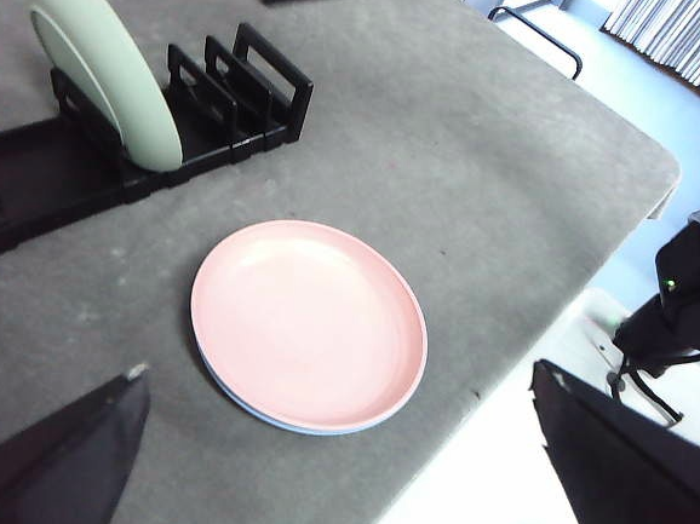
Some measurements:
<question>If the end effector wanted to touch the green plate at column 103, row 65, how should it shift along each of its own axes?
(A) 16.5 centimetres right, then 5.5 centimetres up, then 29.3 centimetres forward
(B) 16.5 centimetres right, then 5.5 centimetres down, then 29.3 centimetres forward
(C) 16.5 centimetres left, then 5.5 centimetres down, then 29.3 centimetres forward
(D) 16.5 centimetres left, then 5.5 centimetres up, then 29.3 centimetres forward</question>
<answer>(D)</answer>
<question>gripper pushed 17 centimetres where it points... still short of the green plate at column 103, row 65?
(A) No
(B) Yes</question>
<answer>(B)</answer>
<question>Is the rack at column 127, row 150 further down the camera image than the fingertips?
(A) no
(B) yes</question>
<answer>(A)</answer>
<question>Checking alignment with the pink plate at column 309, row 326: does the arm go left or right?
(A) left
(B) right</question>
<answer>(A)</answer>
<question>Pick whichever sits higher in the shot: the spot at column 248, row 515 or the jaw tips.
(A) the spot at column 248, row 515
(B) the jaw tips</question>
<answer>(B)</answer>
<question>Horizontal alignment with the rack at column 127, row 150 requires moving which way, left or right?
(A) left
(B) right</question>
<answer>(A)</answer>
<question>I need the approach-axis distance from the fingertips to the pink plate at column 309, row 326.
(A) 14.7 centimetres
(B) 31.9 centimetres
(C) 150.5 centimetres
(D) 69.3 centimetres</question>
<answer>(B)</answer>
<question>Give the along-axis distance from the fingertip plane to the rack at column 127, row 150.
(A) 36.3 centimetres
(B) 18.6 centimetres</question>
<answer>(A)</answer>
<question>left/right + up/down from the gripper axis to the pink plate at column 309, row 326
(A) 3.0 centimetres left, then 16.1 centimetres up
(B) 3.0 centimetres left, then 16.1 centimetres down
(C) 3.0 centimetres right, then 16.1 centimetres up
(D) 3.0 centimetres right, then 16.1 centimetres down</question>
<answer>(B)</answer>
